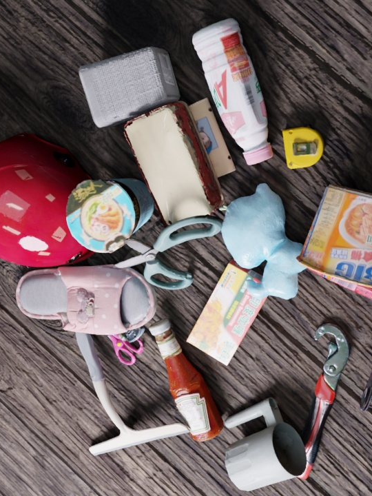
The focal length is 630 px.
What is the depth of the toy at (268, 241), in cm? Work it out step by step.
Opposite edges: (240, 197), (291, 298)
Real size parallel to the image plane: about 16.7 cm
Apparent size = sqrt((291 - 240)^2 + (298 - 197)^2) = 113 px
Distance from the camera = focal length * real size / apparent size = 630 * 16.7 / 113 = 93.1 cm
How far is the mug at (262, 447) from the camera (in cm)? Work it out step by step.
Opposite edges: (243, 410), (278, 482)
Real size parallel to the image plane: about 12.8 cm
Apparent size = sqrt((278 - 243)^2 + (482 - 410)^2) = 80 px
Distance from the camera = focal length * real size / apparent size = 630 * 12.8 / 80 = 100.8 cm
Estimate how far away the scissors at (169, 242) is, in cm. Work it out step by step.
Opposite edges: (115, 266), (221, 221)
Real size parallel to the image plane: about 17.1 cm
Apparent size = sqrt((221 - 115)^2 + (266 - 221)^2) = 115 px
Distance from the camera = focal length * real size / apparent size = 630 * 17.1 / 115 = 93.7 cm
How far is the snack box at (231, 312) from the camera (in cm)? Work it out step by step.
Opposite edges: (253, 270), (206, 354)
Real size parallel to the image plane: about 15.1 cm
Apparent size = sqrt((253 - 206)^2 + (354 - 270)^2) = 96 px
Distance from the camera = focal length * real size / apparent size = 630 * 15.1 / 96 = 99.1 cm
